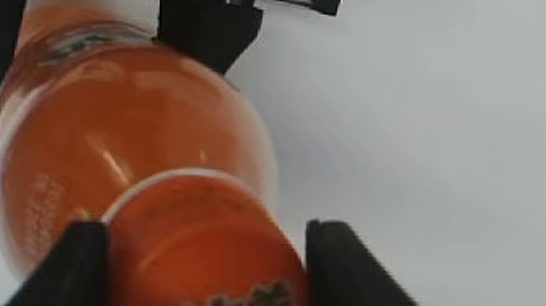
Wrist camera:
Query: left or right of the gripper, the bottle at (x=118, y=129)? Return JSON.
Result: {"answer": "left"}
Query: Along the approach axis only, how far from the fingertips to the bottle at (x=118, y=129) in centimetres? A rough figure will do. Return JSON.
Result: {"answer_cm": 3}
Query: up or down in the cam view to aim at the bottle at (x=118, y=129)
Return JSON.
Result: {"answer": "up"}
